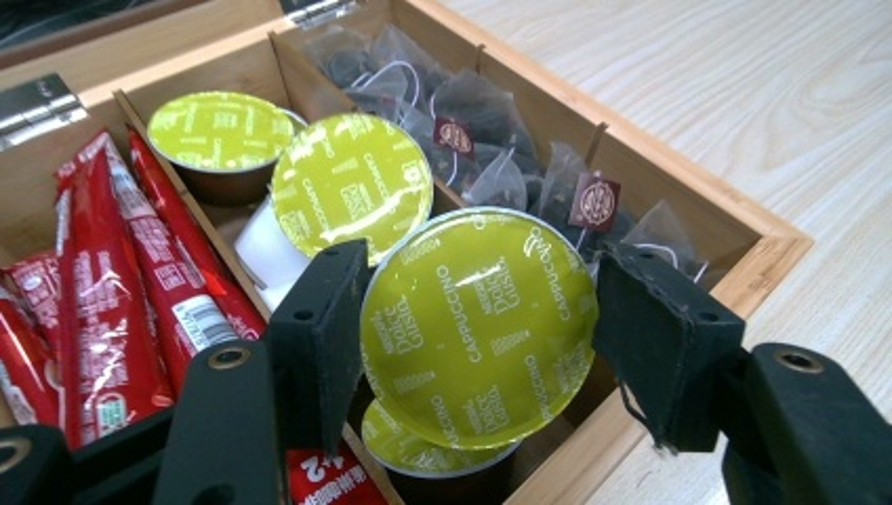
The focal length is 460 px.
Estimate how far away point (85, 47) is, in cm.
18.5
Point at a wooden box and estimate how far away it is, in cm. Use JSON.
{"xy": [177, 55], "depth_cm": 20.2}
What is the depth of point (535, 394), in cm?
9.3
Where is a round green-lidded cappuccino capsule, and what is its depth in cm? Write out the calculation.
Pixel: (480, 301)
Edge pixels: (479, 209), (479, 447)
Apparent span = 447 - 209 = 238 px
True span ≈ 4.8 cm
Depth = focal length × true span / apparent span = 460 × 4.8 / 238 = 9.3 cm
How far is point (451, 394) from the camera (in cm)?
9.1
